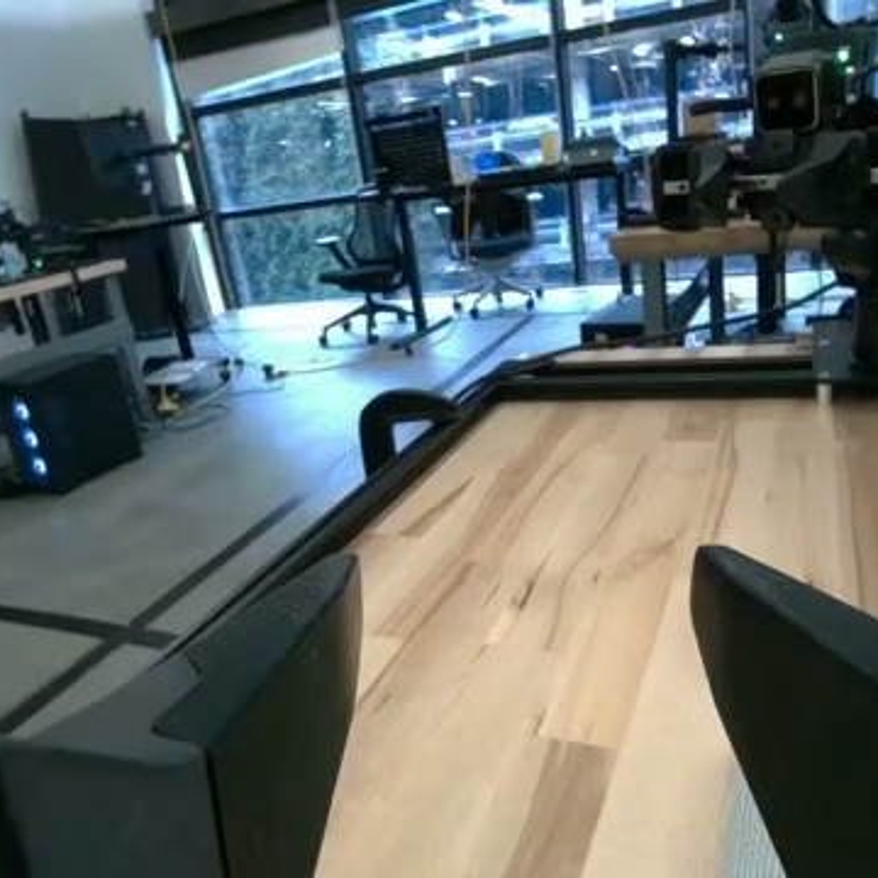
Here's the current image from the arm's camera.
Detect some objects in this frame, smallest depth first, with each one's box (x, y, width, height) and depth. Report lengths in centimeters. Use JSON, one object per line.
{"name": "black computer tower", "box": [580, 295, 64, 49], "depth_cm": 254.1}
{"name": "black desk", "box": [73, 210, 132, 151], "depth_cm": 402.7}
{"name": "black desk", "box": [385, 159, 247, 190], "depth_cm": 405.4}
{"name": "black computer monitor", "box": [366, 107, 85, 81], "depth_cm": 430.4}
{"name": "black office chair", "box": [446, 190, 98, 127], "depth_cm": 470.2}
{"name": "black office chair", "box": [317, 190, 93, 156], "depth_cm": 489.1}

